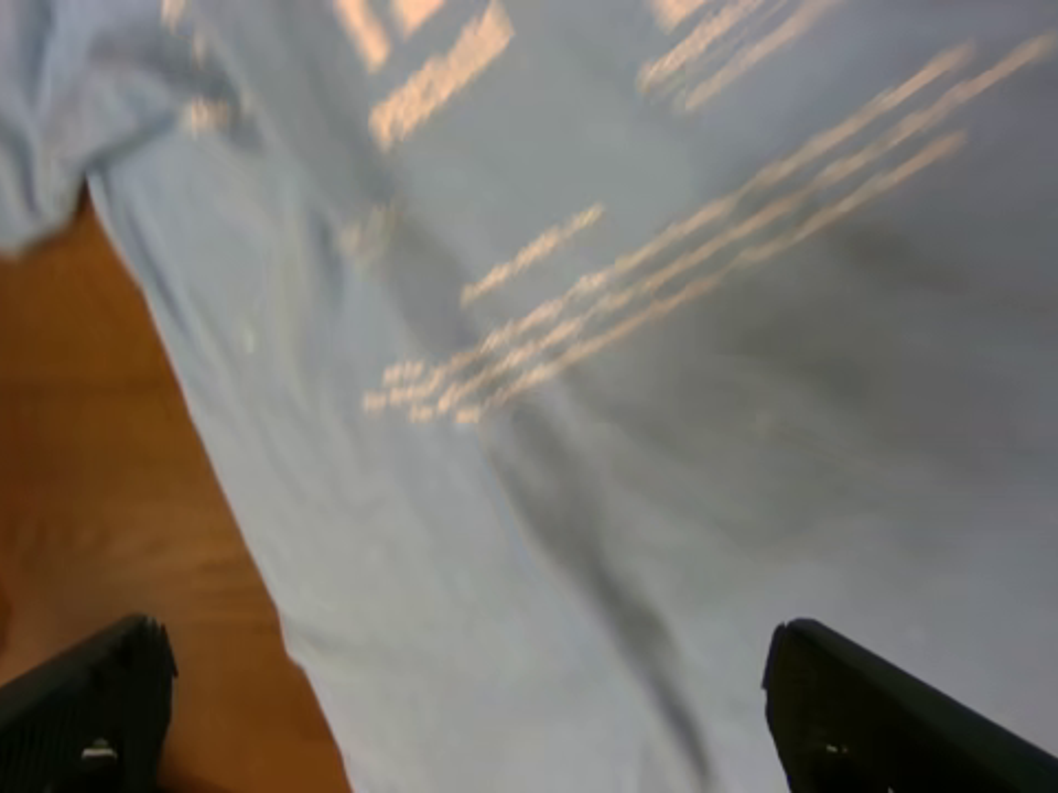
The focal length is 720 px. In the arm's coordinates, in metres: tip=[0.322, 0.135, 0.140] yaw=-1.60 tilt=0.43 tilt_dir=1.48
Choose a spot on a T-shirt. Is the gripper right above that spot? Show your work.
T-shirt: pixel (662, 294)
Where the gripper would land: (673, 335)
Gap right in the image ≈ -0.004 m
Gap up in the image ≈ 0.012 m
Image right, in the arm's axes = (cos(yaw), sin(yaw)) = (cos(-1.60), sin(-1.60)) = (-0.029, -1.000)
Image up, in the arm's axes = (-sin(yaw), cos(yaw)) = (1.000, -0.029)
Move = gap right × image right + gap up × image up = -0.004 × (-0.029, -1.000) + 0.012 × (1.000, -0.029) = (0.012, 0.004) m
New position = tip + move = (0.322, 0.135) + (0.012, 0.004) = (0.334, 0.139) m
Distance to move = √(0.012² + 0.004²) = 0.013 m
Lined up (within 0.02 m)? 0.013 < 0.02, so yes
